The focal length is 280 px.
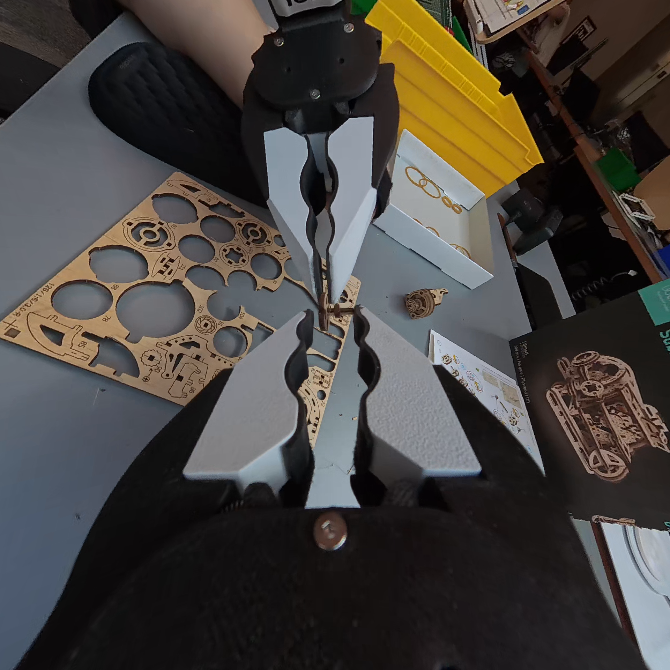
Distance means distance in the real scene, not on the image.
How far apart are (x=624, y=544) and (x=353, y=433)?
369mm

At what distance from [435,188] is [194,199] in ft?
1.22

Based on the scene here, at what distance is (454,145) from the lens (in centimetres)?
41.6

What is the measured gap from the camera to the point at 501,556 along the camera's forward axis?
0.05 metres

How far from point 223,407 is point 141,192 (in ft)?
0.70

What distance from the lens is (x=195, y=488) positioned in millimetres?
61

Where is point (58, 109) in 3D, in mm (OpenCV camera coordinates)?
(-199, -162, 202)

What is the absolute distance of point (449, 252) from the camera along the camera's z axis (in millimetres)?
339

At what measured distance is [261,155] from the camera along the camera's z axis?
160mm

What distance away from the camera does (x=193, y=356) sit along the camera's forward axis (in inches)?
6.83

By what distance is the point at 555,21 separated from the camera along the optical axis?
2.68m

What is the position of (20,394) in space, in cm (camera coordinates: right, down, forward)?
(-15.4, 2.9, 13.8)

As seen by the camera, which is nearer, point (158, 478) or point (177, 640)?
point (177, 640)

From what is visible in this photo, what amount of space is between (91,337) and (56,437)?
5.3cm

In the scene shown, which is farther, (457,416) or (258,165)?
(258,165)

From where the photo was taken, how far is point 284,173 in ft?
0.52

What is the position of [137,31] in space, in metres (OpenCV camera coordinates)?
(-0.189, -0.290, 0.269)

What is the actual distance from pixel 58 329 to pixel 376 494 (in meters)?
0.22

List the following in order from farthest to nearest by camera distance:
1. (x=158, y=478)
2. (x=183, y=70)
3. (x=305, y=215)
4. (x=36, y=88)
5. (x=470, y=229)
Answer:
(x=470, y=229) > (x=36, y=88) > (x=183, y=70) > (x=305, y=215) > (x=158, y=478)

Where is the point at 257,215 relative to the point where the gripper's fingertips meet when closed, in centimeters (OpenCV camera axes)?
(-6.8, -9.4, 10.0)

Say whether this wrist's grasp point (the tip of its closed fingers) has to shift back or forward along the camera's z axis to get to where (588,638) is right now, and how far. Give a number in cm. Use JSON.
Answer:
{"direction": "back", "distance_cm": 11.3}

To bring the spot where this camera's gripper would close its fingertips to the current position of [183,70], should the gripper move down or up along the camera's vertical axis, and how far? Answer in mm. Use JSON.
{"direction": "up", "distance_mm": 225}

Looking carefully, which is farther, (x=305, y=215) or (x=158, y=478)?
(x=305, y=215)

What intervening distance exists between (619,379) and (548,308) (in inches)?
10.06

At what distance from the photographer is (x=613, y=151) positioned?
5.538 feet

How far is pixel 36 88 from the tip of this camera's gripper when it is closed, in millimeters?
438

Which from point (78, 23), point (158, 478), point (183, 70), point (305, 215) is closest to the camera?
point (158, 478)
